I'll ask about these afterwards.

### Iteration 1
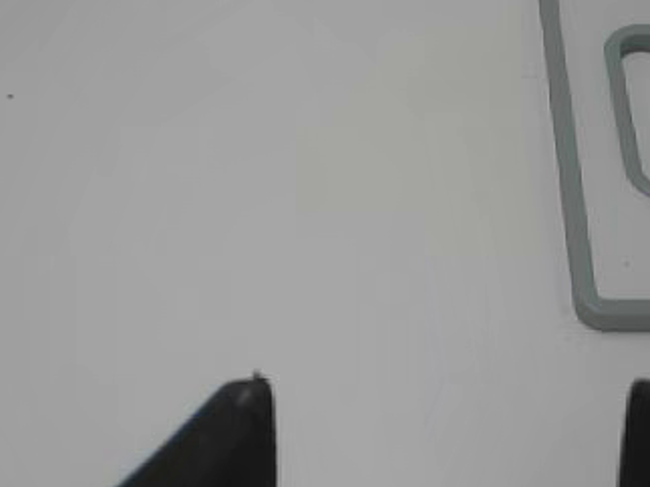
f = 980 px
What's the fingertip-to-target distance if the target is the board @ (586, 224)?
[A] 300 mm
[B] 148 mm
A

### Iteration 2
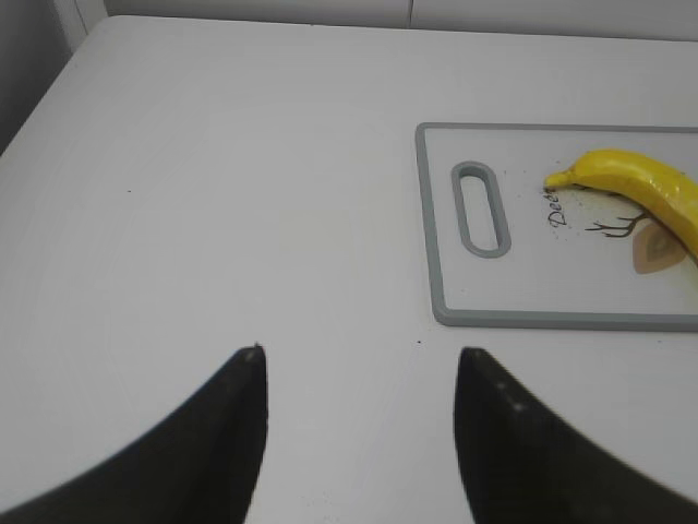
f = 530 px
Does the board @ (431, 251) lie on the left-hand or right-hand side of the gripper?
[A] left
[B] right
B
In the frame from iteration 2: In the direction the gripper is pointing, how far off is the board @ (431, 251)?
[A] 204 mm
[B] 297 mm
B
